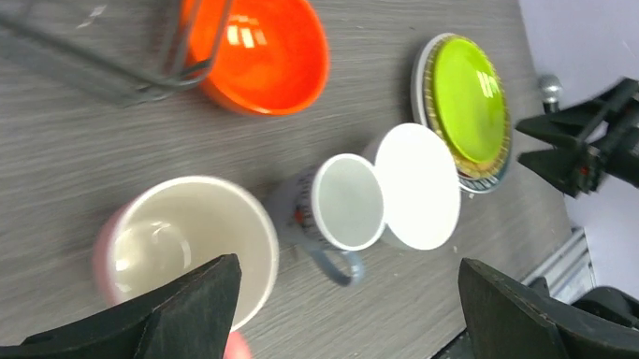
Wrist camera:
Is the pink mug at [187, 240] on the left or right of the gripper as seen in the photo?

left

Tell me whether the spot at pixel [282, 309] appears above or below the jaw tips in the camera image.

below

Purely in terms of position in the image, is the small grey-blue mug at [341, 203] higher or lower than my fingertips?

higher

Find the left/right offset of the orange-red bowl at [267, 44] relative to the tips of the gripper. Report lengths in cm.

6.6 centimeters left

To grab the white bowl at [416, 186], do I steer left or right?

right

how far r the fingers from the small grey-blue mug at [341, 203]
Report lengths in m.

0.173 meters

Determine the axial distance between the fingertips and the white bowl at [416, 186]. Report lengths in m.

0.187 meters

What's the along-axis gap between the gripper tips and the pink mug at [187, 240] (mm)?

90 millimeters

